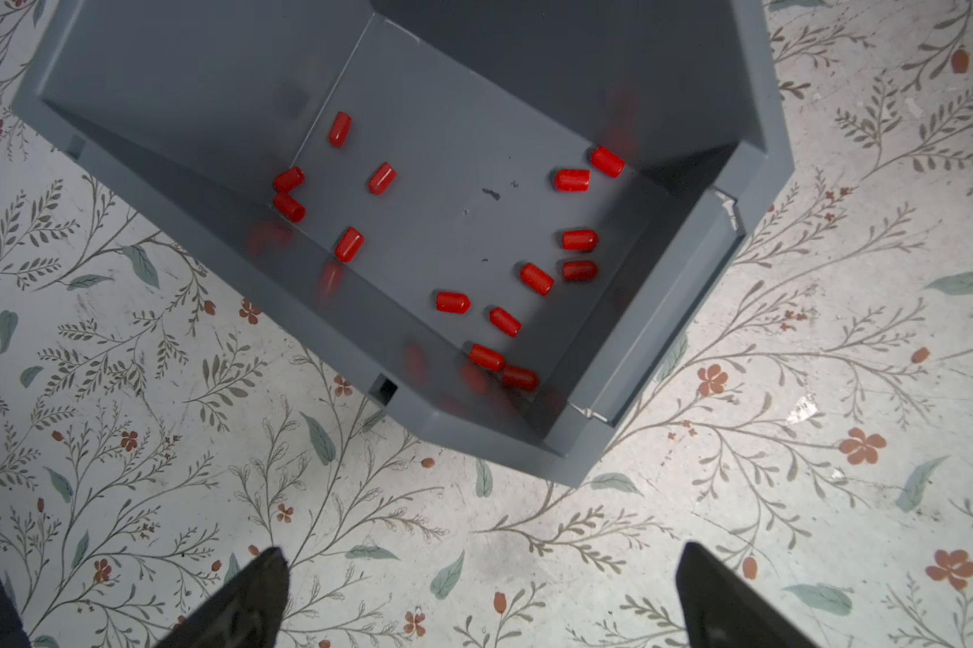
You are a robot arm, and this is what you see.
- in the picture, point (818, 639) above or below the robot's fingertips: below
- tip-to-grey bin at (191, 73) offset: 12.4 centimeters to the left, then 11.1 centimeters up, then 14.0 centimeters forward
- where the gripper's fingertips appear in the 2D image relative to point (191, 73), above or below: below
